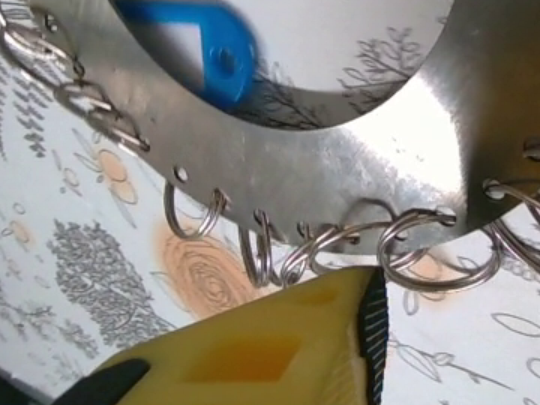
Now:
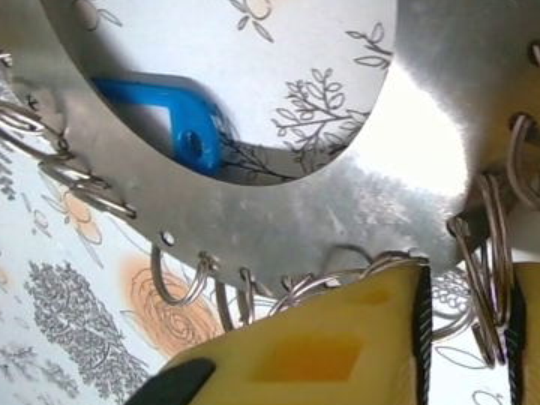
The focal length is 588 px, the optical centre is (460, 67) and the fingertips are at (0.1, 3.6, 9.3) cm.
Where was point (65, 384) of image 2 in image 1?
[84, 345]
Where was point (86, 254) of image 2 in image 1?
[118, 214]
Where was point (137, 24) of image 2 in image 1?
out of view
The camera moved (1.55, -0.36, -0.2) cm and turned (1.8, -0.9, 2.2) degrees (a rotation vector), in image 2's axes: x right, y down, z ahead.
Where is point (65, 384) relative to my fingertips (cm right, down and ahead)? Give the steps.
Same point in image 1: (84, 345)
Lens distortion: small
With the camera's turn undone = (84, 345) rotated by (-1.8, 0.9, -2.2) degrees = (102, 379)
Parallax in x = 102 - 65 = 37 px
Pixels from centre = 102 - 460 = -358 px
Depth = (focal length * move right - pixels from centre * move ahead) / parallax = (588 * 1.55 - (-358) * (-0.2)) / 37 = (911.4 - 71.6) / 37 = 839.8 / 37 = 22.7 cm
Right of the camera ~ -15.5 cm
Down from the camera ~ 12.4 cm
Offset = (right, down, depth) - fingertips = (-15.5, 12.4, 22.7) - (0.1, 3.6, 9.3) = (-15.6, 8.8, 13.4) cm
Between the fingers? no
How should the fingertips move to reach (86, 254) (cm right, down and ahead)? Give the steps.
Same point in image 1: (118, 214)
Lens distortion: small
With the camera's turn undone = (118, 214) rotated by (-1.8, 0.9, -2.2) degrees = (134, 245)
Parallax in x = 134 - 86 = 48 px
Pixels from centre = 134 - 460 = -326 px
Depth = (focal length * move right - pixels from centre * move ahead) / parallax = (588 * 1.55 - (-326) * (-0.2)) / 48 = (911.4 - 65.2) / 48 = 846.2 / 48 = 17.6 cm
Right of the camera ~ -11.4 cm
Down from the camera ~ 5.7 cm
Offset = (right, down, depth) - fingertips = (-11.4, 5.7, 17.6) - (0.1, 3.6, 9.3) = (-11.5, 2.1, 8.3) cm
Between the fingers? no
